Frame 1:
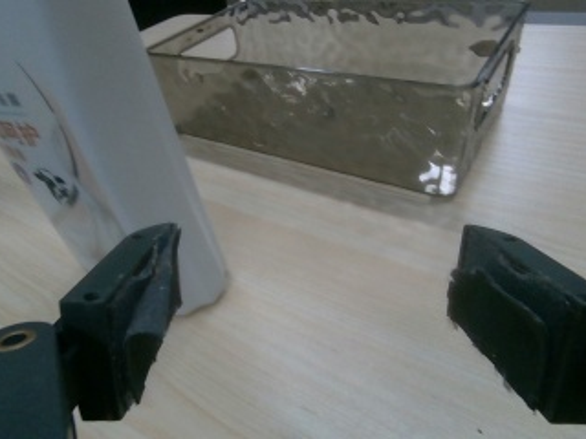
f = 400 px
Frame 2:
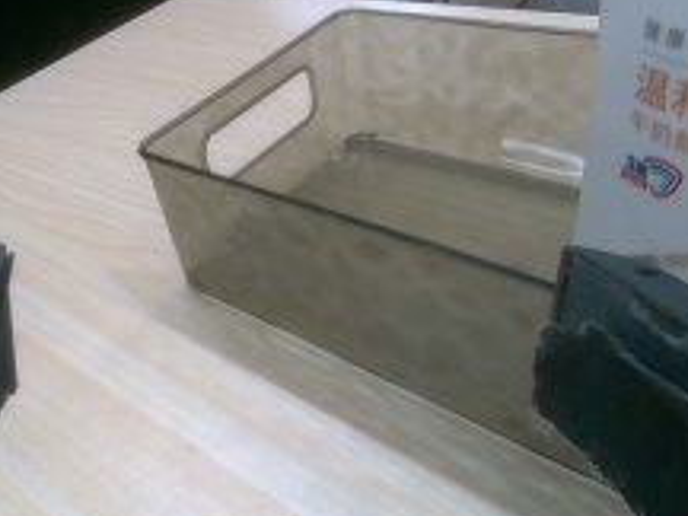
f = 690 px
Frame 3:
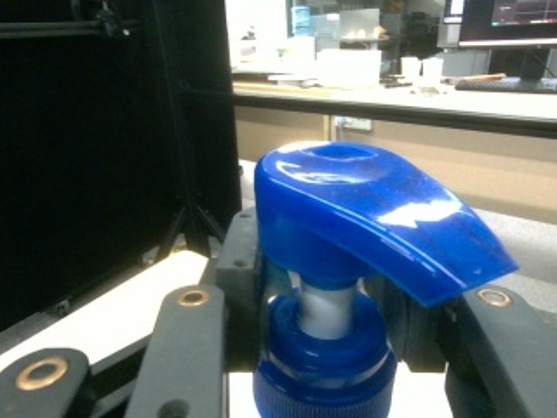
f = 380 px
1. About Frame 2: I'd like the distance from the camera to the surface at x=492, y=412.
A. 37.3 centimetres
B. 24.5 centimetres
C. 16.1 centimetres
B
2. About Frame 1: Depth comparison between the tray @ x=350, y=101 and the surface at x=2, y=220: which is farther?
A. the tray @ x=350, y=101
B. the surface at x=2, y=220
B
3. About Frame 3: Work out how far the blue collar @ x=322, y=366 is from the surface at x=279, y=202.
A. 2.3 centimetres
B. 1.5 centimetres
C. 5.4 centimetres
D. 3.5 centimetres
D
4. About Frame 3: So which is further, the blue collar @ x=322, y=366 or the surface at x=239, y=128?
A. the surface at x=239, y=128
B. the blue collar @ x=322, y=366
A
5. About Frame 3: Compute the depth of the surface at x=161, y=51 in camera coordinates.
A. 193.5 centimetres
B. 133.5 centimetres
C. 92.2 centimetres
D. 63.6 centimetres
B
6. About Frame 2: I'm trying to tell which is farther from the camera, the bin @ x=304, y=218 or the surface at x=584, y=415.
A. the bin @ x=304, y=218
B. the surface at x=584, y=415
A
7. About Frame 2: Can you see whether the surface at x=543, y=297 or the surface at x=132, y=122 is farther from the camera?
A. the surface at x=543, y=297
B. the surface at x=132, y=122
B
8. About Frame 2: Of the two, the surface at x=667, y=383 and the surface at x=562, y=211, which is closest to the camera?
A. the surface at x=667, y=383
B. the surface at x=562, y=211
A
